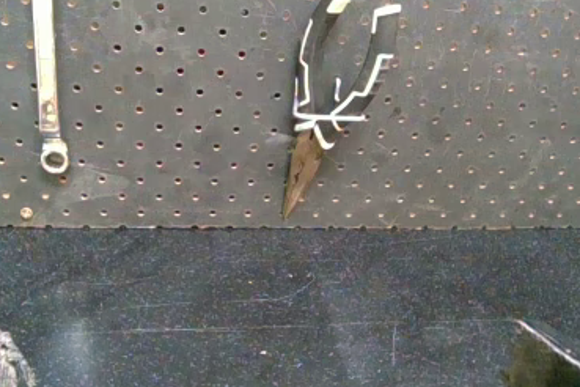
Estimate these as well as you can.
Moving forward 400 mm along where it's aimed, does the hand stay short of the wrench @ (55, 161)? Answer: No
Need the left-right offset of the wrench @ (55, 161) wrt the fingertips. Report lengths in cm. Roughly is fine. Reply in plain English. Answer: Lining my fingers up with the wrench @ (55, 161) takes a sideways move of 15 cm left.
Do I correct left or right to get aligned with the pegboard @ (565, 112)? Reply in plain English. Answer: To grasp the pegboard @ (565, 112), the jaws have to slide right.
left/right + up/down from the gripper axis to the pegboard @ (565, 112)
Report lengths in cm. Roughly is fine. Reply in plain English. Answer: To center the pegboard @ (565, 112) on the tool axis, the gripper moves 22 cm right and 6 cm down.
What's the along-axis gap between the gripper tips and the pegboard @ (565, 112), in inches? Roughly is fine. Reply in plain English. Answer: The forward distance from the fingertips along the gripper's pointing direction to the pegboard @ (565, 112) is 12 in.
